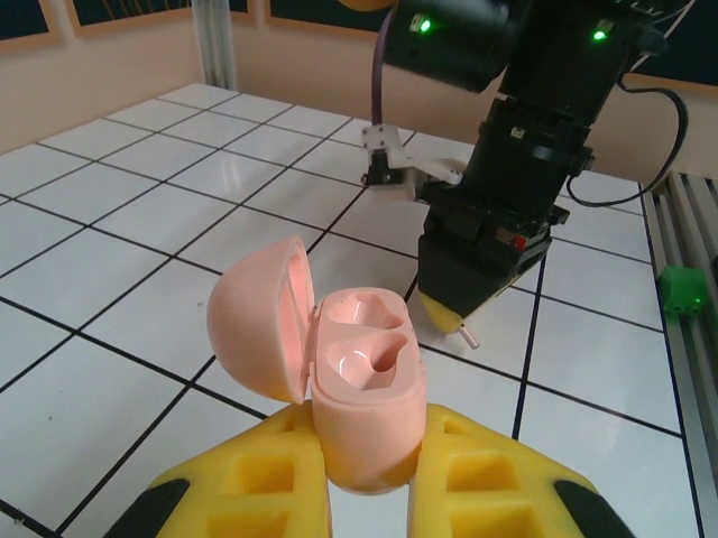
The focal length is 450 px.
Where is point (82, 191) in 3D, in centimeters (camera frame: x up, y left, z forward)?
(8.4, 28.6, 45.9)

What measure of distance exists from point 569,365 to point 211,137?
50.0cm

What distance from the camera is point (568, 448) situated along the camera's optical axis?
0.875 feet

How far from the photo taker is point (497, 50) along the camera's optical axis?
216 mm

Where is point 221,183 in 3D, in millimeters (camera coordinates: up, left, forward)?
(98, 150, 492)

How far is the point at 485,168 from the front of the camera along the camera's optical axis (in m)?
0.256

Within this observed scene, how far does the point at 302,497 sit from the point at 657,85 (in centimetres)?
68.1

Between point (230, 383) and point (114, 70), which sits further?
point (114, 70)

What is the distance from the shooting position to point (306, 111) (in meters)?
0.681

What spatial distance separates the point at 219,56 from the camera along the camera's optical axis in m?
0.757

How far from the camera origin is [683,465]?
0.863 ft

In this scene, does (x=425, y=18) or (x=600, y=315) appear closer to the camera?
(x=425, y=18)

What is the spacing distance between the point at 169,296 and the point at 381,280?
17.1cm

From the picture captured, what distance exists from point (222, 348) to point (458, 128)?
26.39 inches

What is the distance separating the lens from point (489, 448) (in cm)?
7.1

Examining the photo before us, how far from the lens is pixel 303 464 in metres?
0.067

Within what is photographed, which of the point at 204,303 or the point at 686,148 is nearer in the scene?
the point at 204,303

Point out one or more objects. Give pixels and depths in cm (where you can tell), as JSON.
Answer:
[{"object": "pink charging case", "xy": [361, 387]}, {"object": "lid", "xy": [264, 325], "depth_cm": 6.8}]
